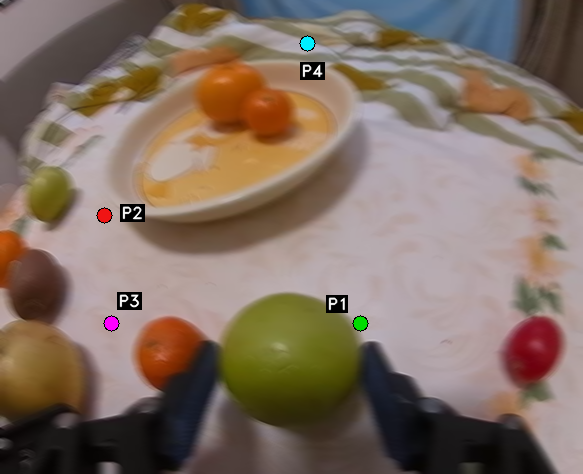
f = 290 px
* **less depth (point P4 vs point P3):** point P3
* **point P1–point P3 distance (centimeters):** 15
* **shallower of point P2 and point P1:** point P1
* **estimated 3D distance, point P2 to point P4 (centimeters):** 79
